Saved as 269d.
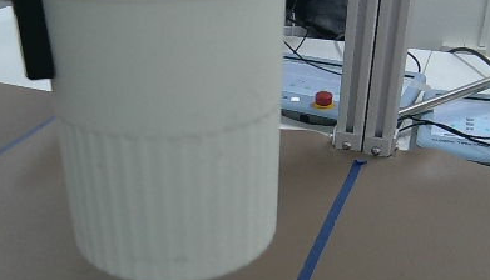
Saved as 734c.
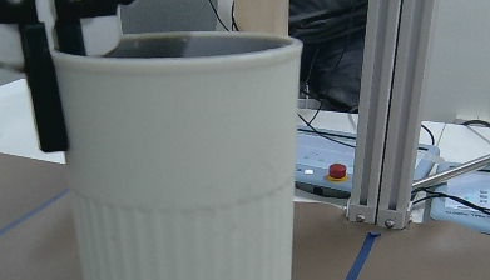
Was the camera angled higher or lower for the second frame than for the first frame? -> higher
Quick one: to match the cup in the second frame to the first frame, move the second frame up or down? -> up
